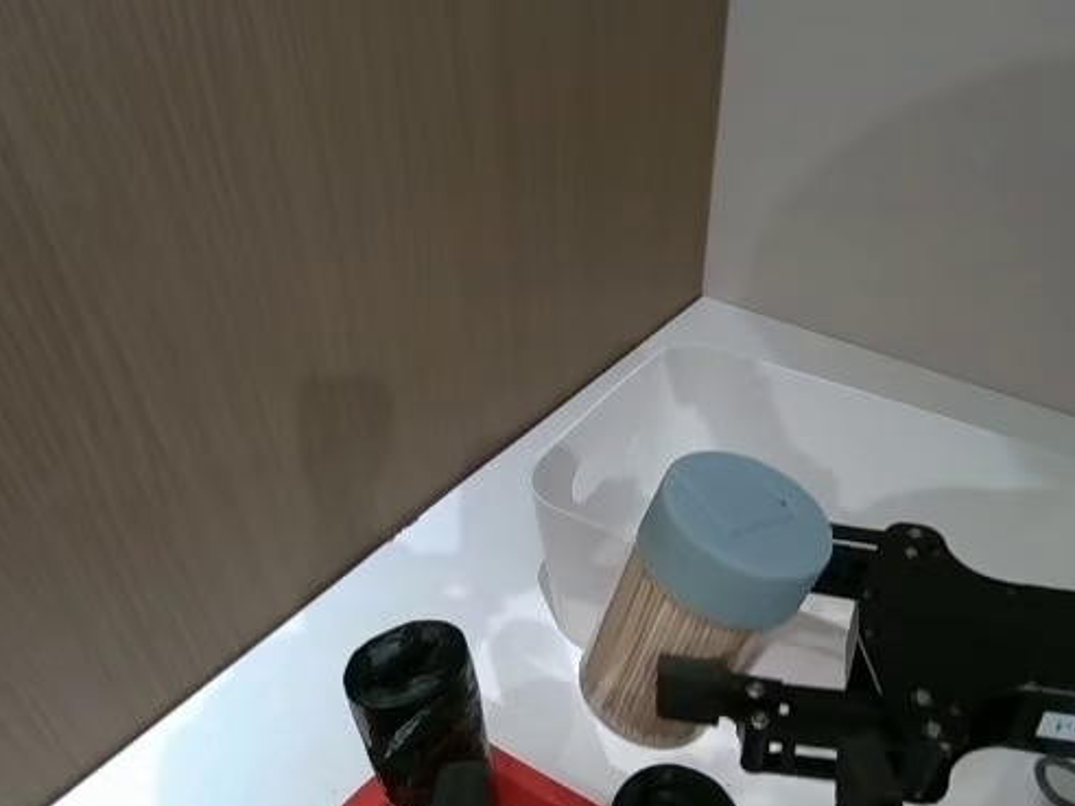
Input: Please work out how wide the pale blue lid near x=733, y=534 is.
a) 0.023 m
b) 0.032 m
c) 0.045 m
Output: c
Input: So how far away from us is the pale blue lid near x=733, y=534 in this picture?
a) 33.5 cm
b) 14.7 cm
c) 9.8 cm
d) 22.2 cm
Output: d
